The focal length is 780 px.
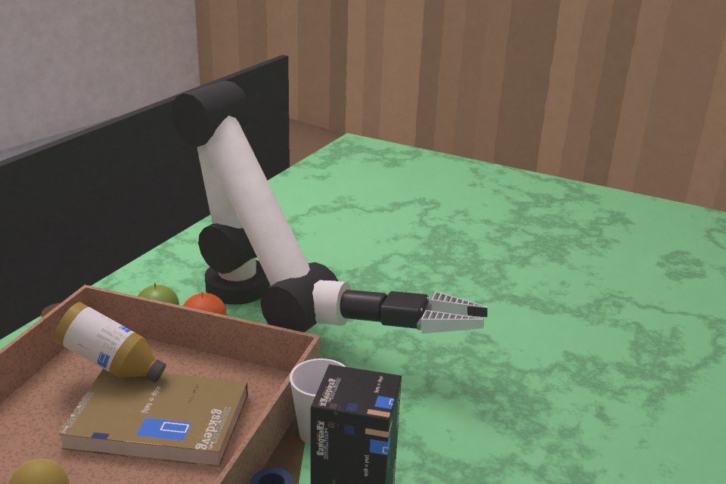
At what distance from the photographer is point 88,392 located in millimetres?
1081

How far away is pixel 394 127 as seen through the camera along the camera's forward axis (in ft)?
15.070

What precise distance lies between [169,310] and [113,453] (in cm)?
25.5

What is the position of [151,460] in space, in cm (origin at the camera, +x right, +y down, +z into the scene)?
(-27.0, 28.0, 100.3)

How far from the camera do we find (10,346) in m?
1.093

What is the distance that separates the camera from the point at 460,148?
172.06 inches

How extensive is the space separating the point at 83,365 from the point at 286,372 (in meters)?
0.305

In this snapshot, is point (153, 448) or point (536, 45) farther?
point (536, 45)

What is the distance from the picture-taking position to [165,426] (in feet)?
3.362

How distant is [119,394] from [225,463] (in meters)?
0.190

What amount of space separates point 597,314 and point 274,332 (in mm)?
572

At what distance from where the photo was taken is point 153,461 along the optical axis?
39.45 inches

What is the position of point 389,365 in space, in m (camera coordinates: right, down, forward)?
(0.041, 0.190, 1.206)

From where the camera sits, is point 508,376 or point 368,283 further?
point 368,283

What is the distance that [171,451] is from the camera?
99.8 centimetres

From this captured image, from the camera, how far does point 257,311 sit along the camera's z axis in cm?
133.0
